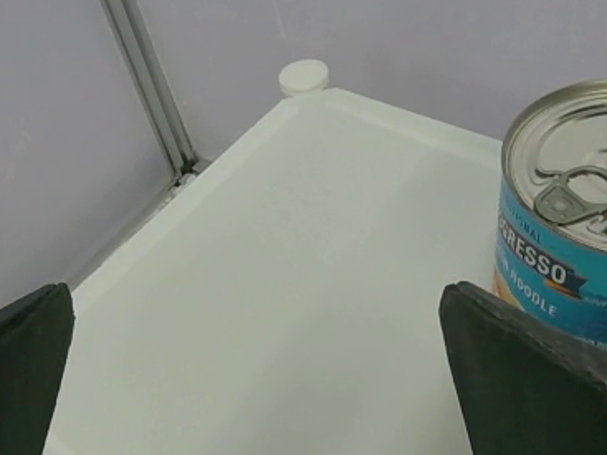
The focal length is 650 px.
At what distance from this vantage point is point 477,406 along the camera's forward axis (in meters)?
0.13

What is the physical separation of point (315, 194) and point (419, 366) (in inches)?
4.89

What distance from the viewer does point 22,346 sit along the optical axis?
0.12 metres

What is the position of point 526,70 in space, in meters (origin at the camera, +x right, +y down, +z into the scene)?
(0.174, -0.123, 0.514)

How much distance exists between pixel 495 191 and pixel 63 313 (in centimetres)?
28.2

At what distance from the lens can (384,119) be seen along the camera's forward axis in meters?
0.42

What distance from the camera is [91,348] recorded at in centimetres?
33.2

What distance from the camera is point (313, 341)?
1.062 ft

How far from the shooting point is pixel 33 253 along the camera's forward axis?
2.562 feet

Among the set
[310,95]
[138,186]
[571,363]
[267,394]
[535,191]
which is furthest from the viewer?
[138,186]

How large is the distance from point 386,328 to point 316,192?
0.10m

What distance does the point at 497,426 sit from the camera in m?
0.12

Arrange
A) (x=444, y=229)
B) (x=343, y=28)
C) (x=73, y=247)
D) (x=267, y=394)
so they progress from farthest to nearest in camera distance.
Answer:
(x=73, y=247), (x=343, y=28), (x=444, y=229), (x=267, y=394)

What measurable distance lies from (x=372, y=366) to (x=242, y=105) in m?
0.51

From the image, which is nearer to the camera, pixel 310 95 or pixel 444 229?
pixel 444 229

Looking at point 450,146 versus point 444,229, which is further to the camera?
point 450,146

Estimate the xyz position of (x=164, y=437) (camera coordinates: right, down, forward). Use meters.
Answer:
(-0.064, 0.096, 0.295)

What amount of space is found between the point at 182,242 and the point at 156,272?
0.079 ft

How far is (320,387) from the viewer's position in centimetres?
30.7

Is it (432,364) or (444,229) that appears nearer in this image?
(432,364)

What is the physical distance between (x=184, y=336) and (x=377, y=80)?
36.5cm

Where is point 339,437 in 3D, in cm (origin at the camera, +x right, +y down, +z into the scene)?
(1.6, 9.3, 29.0)

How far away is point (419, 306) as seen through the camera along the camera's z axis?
331 mm
